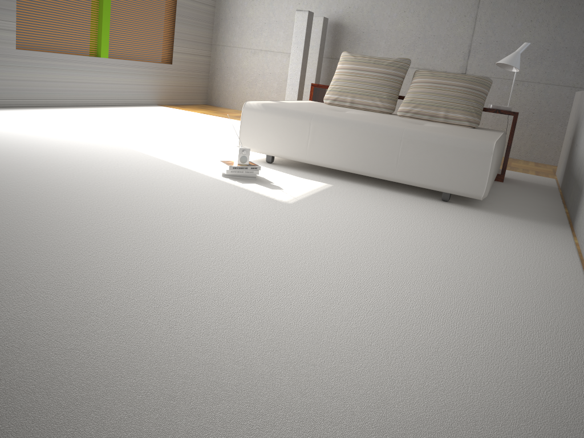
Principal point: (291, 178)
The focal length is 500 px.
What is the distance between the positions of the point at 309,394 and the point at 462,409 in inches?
16.8

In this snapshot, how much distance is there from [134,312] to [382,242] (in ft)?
4.86

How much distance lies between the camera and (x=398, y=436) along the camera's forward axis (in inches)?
49.5

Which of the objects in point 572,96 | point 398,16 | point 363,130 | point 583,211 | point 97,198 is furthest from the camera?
point 398,16

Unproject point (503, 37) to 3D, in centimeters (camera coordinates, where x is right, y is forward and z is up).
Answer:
(298, 710, 198)

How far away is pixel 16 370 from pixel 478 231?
2693 millimetres

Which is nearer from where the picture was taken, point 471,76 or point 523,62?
point 471,76

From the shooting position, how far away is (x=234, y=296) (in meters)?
1.89

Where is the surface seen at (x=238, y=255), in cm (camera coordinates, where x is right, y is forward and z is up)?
(-24, 229, -35)

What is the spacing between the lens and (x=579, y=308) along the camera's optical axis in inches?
86.6

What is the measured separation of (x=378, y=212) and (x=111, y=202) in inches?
65.8

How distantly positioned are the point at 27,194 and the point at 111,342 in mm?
1613

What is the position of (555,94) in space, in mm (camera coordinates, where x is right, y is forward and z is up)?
(3622, 6924, 1150)

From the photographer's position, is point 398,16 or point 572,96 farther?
point 398,16

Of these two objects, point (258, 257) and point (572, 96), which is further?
point (572, 96)

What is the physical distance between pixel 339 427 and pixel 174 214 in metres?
1.74

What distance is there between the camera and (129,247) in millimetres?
2218

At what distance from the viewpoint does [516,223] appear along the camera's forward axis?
3.52 metres

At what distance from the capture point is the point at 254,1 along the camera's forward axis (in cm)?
865

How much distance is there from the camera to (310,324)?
1.76m

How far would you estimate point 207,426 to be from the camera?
1.20 m

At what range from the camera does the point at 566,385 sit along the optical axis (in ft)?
5.19

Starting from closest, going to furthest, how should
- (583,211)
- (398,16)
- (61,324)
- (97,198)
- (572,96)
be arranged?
(61,324) < (97,198) < (583,211) < (572,96) < (398,16)
